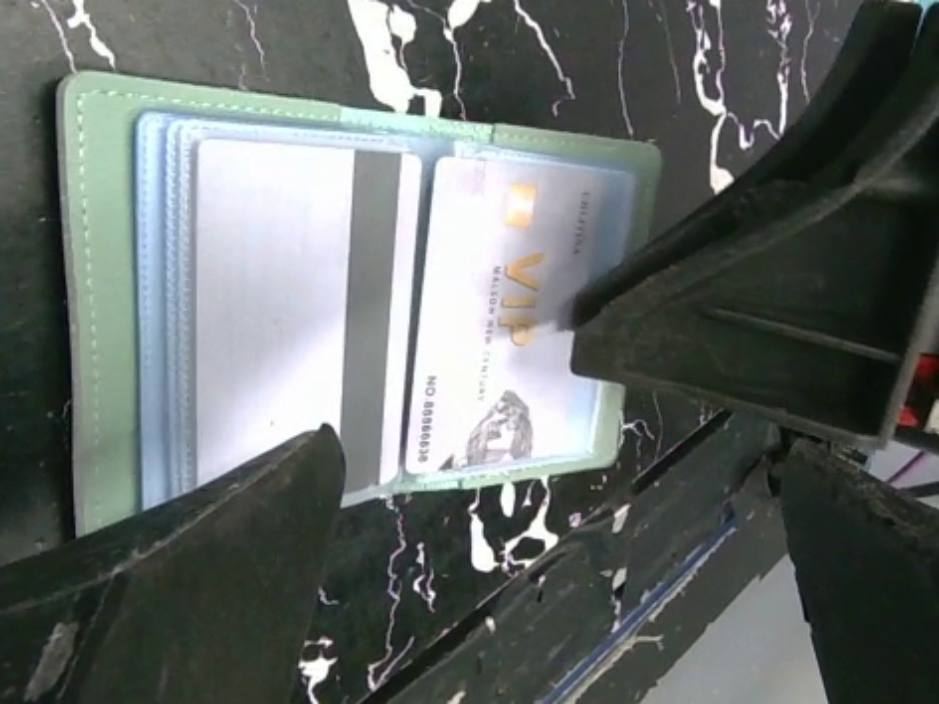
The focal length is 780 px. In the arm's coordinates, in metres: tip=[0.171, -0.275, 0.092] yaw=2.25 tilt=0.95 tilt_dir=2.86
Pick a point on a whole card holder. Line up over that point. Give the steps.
Whole card holder: pixel (100, 309)
Where the gripper would land: (360, 364)
Gap right in the image ≈ -0.051 m
Gap up in the image ≈ 0.026 m
Image right, in the arm's axes = (cos(yaw), sin(yaw)) = (cos(2.25), sin(2.25)) = (-0.628, 0.778)
Image up, in the arm's axes = (-sin(yaw), cos(yaw)) = (-0.778, -0.628)
Move = gap right × image right + gap up × image up = -0.051 × (-0.628, 0.778) + 0.026 × (-0.778, -0.628) = (0.012, -0.056) m
Target = tip + move = (0.171, -0.275) + (0.012, -0.056) = (0.183, -0.331) m
Distance to move = √(0.012² + (-0.056)²) = 0.057 m
Already lined up (within 0.02 m)? 0.057 ≥ 0.02, so no
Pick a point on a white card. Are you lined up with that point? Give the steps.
White card: pixel (492, 329)
Where the gripper would land: (360, 364)
Gap right in the image ≈ 0.040 m
Gap up in the image ≈ -0.001 m
Image right, in the arm's axes = (cos(yaw), sin(yaw)) = (cos(2.25), sin(2.25)) = (-0.628, 0.778)
Image up, in the arm's axes = (-sin(yaw), cos(yaw)) = (-0.778, -0.628)
Move = gap right × image right + gap up × image up = 0.040 × (-0.628, 0.778) + (-0.001) × (-0.778, -0.628) = (-0.024, 0.032) m
Target = tip + move = (0.171, -0.275) + (-0.024, 0.032) = (0.147, -0.243) m
Distance to move = √((-0.024)² + 0.032²) = 0.040 m
Lined up (within 0.02 m)? 0.040 ≥ 0.02, so no
